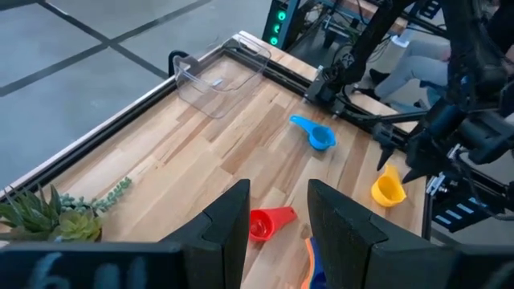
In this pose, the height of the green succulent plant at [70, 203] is 2.8 inches.
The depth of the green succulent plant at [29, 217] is 13.9 inches.
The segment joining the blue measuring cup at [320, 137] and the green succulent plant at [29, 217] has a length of 23.9 inches.
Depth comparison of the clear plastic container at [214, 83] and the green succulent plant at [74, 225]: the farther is the clear plastic container.
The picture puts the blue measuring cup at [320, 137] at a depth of 27.6 inches.
